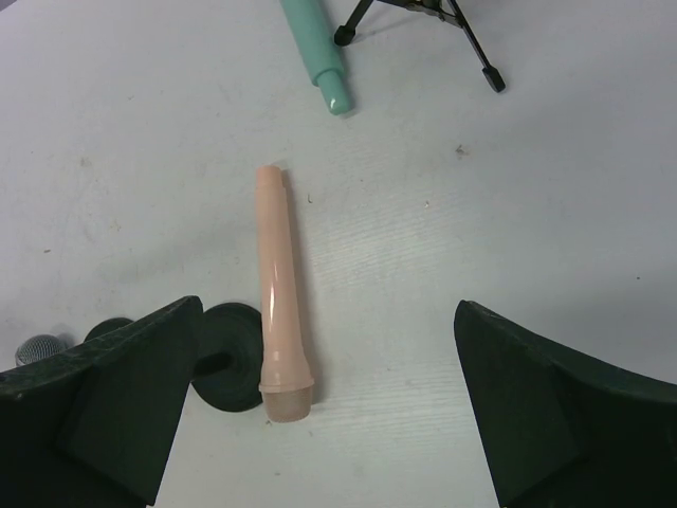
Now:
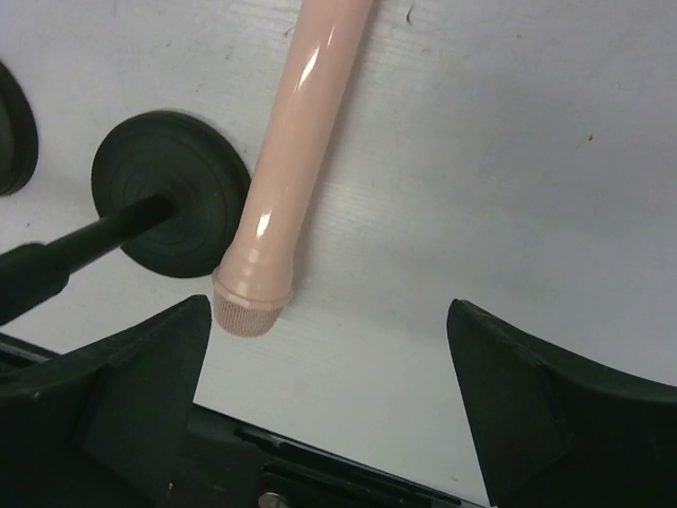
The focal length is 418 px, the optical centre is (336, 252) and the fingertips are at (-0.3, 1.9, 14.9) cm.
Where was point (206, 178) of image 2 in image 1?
[242, 330]
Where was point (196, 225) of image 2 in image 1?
[246, 364]
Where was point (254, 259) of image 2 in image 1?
[277, 358]
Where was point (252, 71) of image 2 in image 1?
[249, 263]
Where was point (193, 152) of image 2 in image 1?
[231, 318]
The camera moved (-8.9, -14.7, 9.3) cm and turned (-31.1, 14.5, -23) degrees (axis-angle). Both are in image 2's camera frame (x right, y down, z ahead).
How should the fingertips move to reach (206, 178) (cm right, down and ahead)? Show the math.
Match in image 1: (242, 330)
Lens distortion: small
Without the rotation = (242, 330) rotated by (31.1, -14.5, 23) degrees = (132, 18)
Disparity in y = 18 - 178 = -160 px
Pixels from centre = 18 - 252 = -234 px
Depth = (focal length · move down - pixels from centre · move ahead) / disparity = (418 · (-14.7) - (-234) · 9.3) / (-160) = (-6144.6 - (-2176.2)) / (-160) = -3968.4 / (-160) = 24.8 cm
Right of the camera = (x - centre x) · depth / focal length = (206 - 336) · 24.8 / 418 = -7.7 cm
Down from the camera = (y - centre y) · depth / focal length = (178 - 252) · 24.8 / 418 = -4.4 cm
From the fingertips = (right, down, depth) - fingertips = (-7.7, -4.4, 24.8) - (-0.3, 1.9, 14.9) = (-7.4, -6.3, 9.9) cm
Between the fingers? no
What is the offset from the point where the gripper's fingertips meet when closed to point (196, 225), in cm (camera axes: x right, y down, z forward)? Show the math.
Match in image 1: (246, 364)
Lens distortion: small
Without the rotation = (246, 364) rotated by (31.1, -14.5, 23) degrees = (128, 61)
Disparity in y = 61 - 225 = -164 px
Pixels from centre = 61 - 252 = -191 px
Depth = (focal length · move down - pixels from centre · move ahead) / disparity = (418 · (-14.7) - (-191) · 9.3) / (-164) = (-6144.6 - (-1776.3)) / (-164) = -4368.3 / (-164) = 26.6 cm
Right of the camera = (x - centre x) · depth / focal length = (196 - 336) · 26.6 / 418 = -8.9 cm
Down from the camera = (y - centre y) · depth / focal length = (225 - 252) · 26.6 / 418 = -1.7 cm
From the fingertips = (right, down, depth) - fingertips = (-8.9, -1.7, 26.6) - (-0.3, 1.9, 14.9) = (-8.6, -3.6, 11.7) cm
Between the fingers? no
